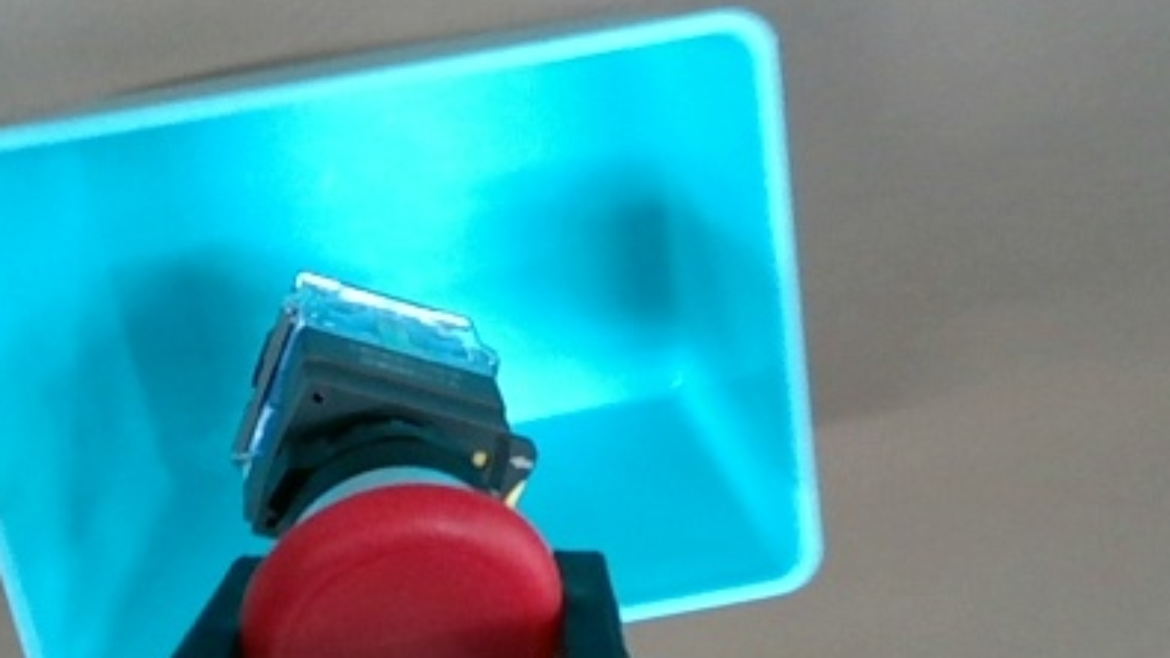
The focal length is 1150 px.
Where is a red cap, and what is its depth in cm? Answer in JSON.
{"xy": [404, 609], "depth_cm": 12.9}
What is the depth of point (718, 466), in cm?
24.5
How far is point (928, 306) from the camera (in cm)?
27.5
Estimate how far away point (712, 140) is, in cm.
22.1
